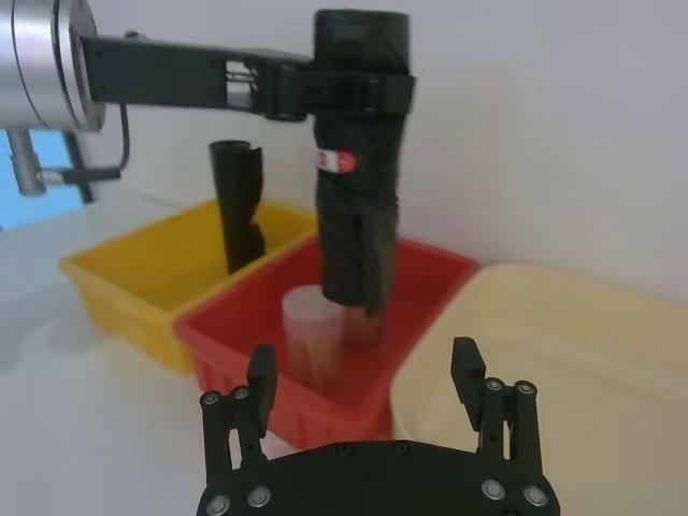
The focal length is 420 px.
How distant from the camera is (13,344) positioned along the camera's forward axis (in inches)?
16.72

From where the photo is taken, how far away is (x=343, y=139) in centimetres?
23.3

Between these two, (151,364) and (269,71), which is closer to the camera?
(269,71)

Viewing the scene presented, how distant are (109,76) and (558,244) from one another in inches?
15.61

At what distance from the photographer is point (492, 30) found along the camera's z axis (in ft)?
1.229

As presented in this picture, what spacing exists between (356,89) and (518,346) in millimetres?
325

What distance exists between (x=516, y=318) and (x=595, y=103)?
21.7 centimetres

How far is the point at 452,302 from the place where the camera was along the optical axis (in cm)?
39.3

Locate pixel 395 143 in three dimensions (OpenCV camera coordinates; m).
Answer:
(0.029, -0.067, 0.246)

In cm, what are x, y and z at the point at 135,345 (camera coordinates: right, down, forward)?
(-20.8, 8.7, 41.7)

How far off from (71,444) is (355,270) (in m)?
0.273

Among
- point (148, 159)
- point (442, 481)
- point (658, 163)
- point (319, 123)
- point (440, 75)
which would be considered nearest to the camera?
point (442, 481)

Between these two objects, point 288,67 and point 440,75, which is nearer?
point 288,67

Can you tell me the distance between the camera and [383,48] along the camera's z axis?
21.6 centimetres

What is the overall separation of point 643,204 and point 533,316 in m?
0.144

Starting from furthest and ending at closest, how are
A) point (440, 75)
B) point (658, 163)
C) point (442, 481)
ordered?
1. point (440, 75)
2. point (658, 163)
3. point (442, 481)

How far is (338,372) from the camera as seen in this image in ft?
1.250

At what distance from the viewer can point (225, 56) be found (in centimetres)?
19.5

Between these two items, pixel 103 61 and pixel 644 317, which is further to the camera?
pixel 644 317

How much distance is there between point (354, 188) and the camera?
9.92 inches

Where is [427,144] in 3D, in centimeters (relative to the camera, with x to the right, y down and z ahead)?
(8.8, -12.2, 45.5)

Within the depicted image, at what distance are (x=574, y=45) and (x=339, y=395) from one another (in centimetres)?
35.6

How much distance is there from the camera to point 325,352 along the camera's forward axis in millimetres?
356
